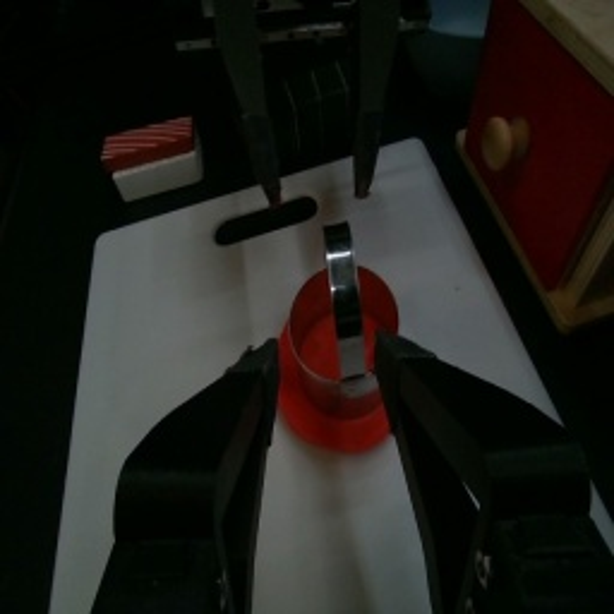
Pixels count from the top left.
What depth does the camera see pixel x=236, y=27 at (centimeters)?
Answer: 16 cm
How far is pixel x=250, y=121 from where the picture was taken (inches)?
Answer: 7 in
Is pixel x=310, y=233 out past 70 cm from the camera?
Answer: No
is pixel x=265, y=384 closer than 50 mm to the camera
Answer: No
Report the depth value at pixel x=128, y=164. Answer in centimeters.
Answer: 32 cm
